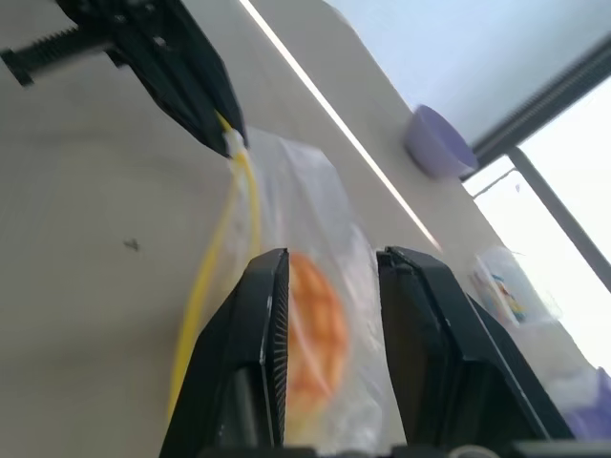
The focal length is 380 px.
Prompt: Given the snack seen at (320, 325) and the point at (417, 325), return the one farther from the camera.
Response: snack seen at (320, 325)

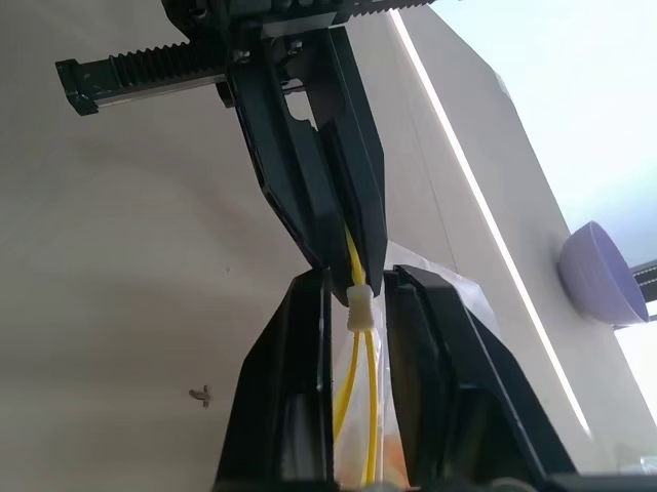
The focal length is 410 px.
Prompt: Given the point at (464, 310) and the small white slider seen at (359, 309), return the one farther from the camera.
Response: small white slider seen at (359, 309)

